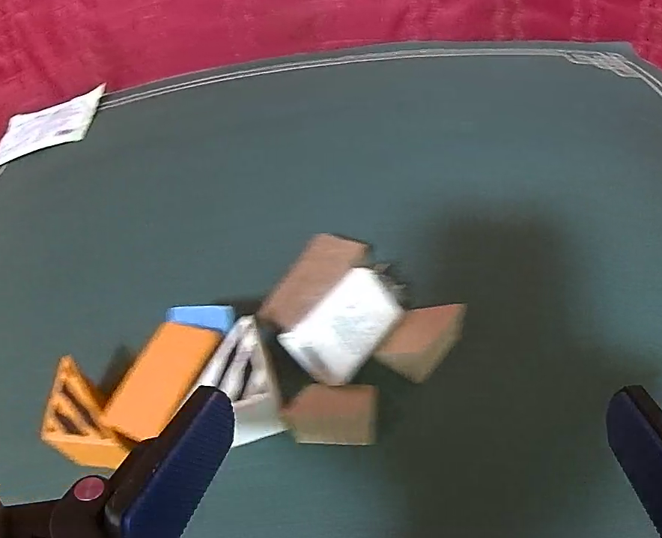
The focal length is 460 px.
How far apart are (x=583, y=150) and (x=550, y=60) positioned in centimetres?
18.2

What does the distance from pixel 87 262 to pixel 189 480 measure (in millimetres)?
231

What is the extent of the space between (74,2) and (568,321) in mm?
570

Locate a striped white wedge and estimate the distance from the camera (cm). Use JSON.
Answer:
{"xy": [247, 381], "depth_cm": 16.7}

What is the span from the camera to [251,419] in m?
0.167

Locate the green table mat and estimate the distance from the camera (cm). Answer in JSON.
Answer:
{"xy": [420, 177], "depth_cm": 28.7}

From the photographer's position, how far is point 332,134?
13.27 inches

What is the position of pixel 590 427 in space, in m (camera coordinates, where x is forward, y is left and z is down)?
(0.159, -0.103, 0.067)

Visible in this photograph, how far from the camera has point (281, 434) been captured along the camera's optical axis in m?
0.182

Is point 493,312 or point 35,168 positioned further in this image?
point 35,168

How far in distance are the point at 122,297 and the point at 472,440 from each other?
0.656 feet

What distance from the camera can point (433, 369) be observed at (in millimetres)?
192

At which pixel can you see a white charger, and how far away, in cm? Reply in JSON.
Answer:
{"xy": [341, 336], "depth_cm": 18.2}

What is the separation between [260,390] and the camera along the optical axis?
16.3 cm

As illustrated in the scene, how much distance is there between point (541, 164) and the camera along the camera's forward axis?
0.284m

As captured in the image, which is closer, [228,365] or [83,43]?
[228,365]

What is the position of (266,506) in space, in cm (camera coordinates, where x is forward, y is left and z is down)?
(16.1, 2.8, 9.0)

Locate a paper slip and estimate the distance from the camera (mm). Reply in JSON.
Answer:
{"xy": [45, 123], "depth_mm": 436}

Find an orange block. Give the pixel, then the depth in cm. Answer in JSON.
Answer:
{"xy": [158, 381], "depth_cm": 17.3}

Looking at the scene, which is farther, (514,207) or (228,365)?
(514,207)

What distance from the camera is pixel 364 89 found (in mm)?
386

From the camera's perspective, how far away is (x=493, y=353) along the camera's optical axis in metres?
0.193
